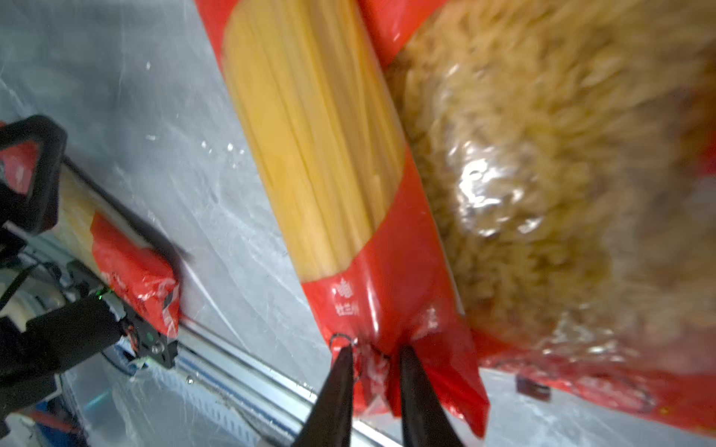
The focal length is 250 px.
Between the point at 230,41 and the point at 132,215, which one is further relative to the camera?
the point at 132,215

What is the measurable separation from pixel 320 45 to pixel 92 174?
32.7 centimetres

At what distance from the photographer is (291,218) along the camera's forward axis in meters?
0.103

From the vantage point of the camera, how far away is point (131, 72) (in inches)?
7.77

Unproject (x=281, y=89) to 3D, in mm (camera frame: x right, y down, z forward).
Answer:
(-35, -44, 93)

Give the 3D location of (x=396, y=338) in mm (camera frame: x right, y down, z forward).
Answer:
(8, 42, 92)

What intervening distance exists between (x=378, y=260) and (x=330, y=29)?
0.258 ft

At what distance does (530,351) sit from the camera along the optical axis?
116 mm

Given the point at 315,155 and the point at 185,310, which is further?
the point at 185,310

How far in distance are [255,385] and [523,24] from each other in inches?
12.61

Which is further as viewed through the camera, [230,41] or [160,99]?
[160,99]

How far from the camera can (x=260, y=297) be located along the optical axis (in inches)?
8.31

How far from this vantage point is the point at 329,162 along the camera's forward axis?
0.091m

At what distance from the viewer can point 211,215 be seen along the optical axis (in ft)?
0.678

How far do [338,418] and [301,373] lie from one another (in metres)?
0.180

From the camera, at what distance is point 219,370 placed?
0.881 feet

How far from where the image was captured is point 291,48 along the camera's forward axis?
8.9 centimetres

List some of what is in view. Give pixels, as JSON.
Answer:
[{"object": "wide red short-pasta bag", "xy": [523, 155]}]
